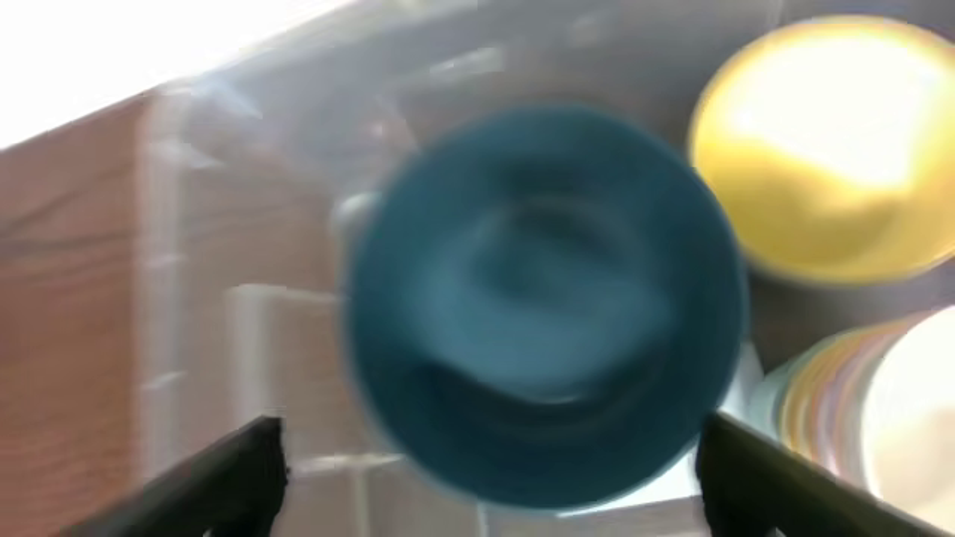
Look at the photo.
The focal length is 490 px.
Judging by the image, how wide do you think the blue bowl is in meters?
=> 0.169 m
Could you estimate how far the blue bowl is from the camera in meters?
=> 0.258 m
